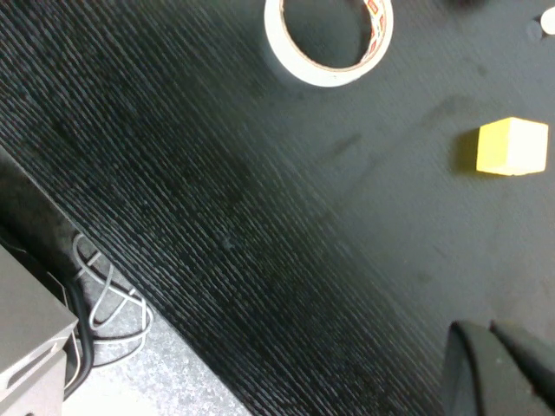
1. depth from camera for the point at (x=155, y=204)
I'd estimate 354 mm.
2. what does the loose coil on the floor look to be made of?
It looks like plastic-coated cable.
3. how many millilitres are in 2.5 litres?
There are 2500 millilitres in 2.5 litres.
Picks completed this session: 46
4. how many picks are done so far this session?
46 picks
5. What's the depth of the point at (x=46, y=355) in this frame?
Depth: 956 mm.
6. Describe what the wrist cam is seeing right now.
A black tabletop with a roll of tape and a yellow block on it, a dark gripper at the lower right, and cables and a pale boxy item beyond the table's edge at the lower left.
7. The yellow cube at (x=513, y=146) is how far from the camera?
I'd estimate 408 mm.
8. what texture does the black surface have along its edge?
fine parallel ridges
